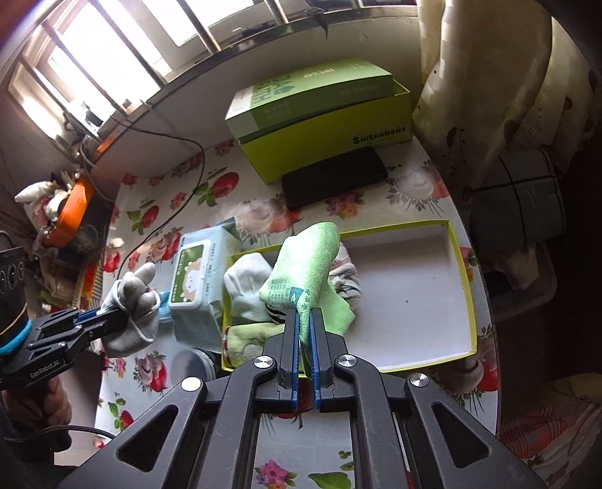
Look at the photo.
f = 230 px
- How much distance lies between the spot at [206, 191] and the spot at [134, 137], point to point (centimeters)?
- 28.0cm
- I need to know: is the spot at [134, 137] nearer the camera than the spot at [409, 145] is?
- nope
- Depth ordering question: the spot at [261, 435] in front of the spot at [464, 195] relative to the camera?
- yep
